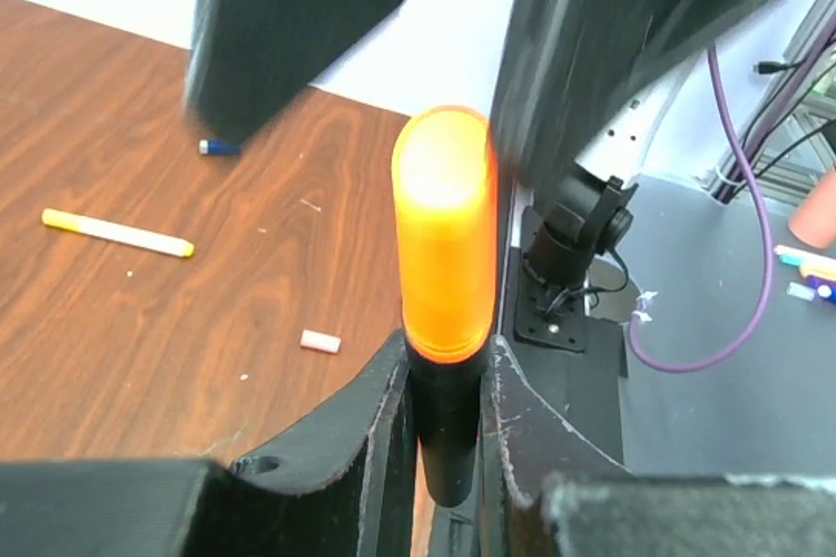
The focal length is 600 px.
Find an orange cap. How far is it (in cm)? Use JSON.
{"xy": [444, 178], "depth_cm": 8.3}
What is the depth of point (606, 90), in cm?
9.6
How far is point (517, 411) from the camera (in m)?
0.098
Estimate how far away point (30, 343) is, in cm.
42.9
